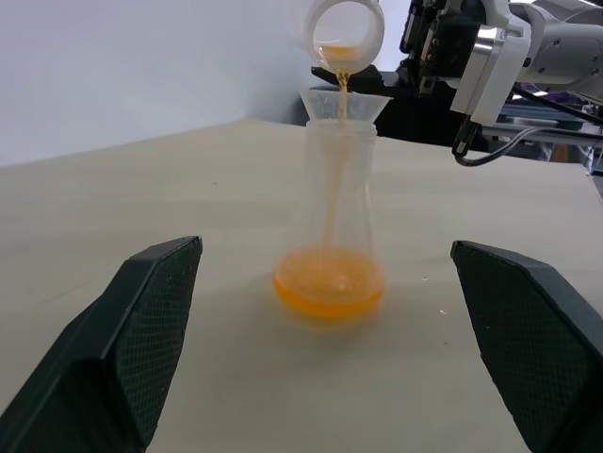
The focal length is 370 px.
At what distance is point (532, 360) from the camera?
0.225 feet

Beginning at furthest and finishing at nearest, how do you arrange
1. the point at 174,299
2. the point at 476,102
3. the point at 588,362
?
1. the point at 476,102
2. the point at 174,299
3. the point at 588,362

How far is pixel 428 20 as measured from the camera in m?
0.241

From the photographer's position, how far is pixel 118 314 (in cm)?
6.1

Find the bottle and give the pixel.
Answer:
[332,226]

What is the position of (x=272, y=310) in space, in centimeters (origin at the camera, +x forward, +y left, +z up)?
(25.8, 2.0, -5.7)

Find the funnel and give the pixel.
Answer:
(344, 104)

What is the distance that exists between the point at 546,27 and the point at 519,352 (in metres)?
0.251

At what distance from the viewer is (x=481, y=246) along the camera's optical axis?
92 millimetres

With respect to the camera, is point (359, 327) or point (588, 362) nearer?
point (588, 362)

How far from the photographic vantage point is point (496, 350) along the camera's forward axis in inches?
3.16

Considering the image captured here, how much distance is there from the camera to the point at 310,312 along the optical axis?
0.848ft

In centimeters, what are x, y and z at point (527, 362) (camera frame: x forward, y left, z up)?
(7.0, -4.3, -2.6)

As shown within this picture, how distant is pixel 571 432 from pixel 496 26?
0.739 feet

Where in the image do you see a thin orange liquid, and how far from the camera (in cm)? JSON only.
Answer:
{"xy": [329, 289], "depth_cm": 26.9}

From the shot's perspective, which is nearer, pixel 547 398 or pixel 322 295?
pixel 547 398

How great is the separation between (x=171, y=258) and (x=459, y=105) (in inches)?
7.75

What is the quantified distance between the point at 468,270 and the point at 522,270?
0.021 meters

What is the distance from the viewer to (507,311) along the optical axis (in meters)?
0.077

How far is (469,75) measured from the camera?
206 millimetres
